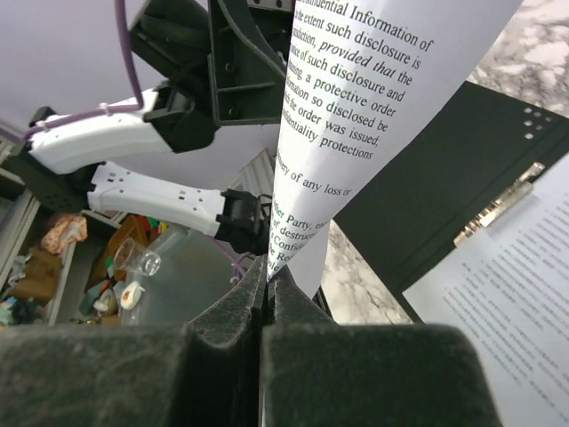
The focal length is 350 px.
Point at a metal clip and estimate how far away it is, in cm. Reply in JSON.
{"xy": [522, 187], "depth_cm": 40.8}
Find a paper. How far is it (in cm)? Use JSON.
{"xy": [500, 288], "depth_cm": 38.6}
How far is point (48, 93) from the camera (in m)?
0.646
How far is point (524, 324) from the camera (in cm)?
35.7
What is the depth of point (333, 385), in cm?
3.0
